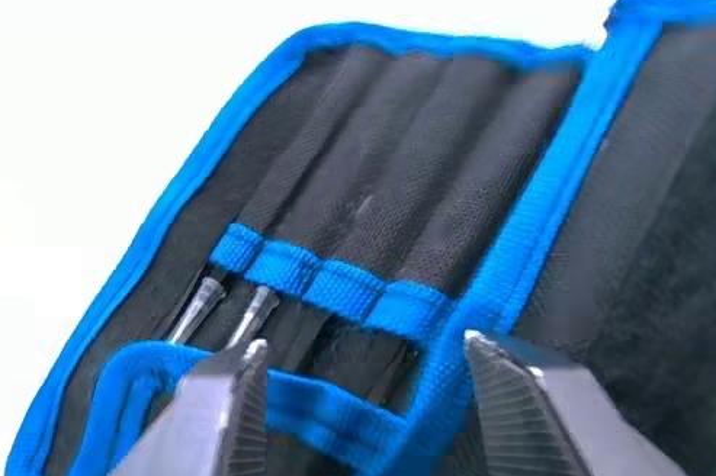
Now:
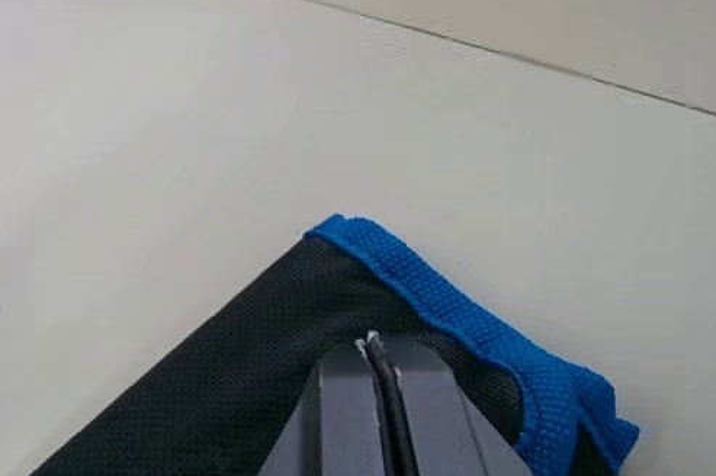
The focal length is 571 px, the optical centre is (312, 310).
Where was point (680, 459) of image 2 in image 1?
out of view
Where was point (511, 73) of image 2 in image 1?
out of view
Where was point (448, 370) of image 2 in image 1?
on the gripper
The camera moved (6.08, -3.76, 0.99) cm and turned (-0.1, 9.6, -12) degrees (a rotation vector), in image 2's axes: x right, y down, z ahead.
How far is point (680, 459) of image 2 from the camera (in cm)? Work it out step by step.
Same point in image 1: out of view, so can't triangulate
Estimated depth ~ 9.3 cm
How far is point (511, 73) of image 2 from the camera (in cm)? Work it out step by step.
Same point in image 1: out of view, so can't triangulate
Estimated depth ~ 14.8 cm
